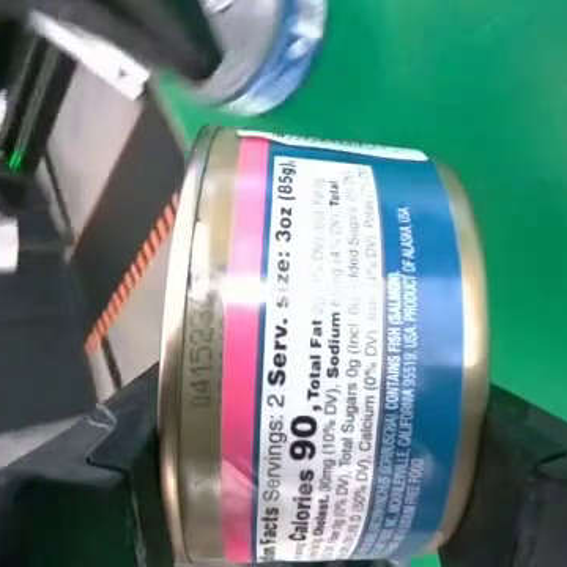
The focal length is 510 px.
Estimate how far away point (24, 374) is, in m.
2.066
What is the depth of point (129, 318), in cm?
206.7
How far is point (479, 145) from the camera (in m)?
0.189
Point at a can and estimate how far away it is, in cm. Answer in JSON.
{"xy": [325, 364], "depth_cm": 7.2}
